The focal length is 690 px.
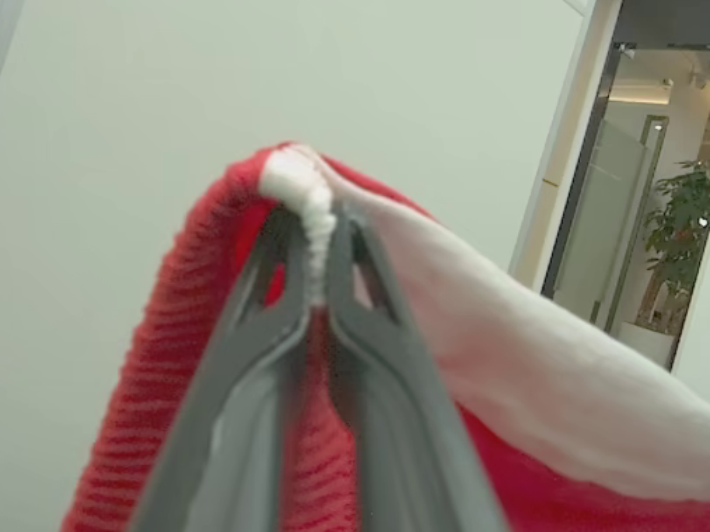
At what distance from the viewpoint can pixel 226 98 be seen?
82.6 cm

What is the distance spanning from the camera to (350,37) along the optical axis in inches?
37.51

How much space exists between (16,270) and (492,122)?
2.821 ft

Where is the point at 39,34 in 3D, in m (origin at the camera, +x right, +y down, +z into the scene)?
(-0.321, -0.237, 0.649)

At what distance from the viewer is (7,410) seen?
729mm

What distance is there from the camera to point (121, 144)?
74.2 cm

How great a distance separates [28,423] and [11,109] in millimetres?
348

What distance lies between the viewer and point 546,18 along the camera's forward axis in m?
1.274

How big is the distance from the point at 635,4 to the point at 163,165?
390.1cm

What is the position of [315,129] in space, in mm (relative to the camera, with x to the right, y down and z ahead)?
(-53, -192, 934)

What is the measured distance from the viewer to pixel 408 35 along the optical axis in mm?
1031

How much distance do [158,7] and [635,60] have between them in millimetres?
3864

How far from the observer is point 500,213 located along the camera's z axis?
4.363 feet

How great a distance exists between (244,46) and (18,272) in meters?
0.380

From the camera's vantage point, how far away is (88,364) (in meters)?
0.783

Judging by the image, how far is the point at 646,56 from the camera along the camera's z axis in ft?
12.986

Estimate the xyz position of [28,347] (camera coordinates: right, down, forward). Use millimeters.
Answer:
(-354, 89, 728)
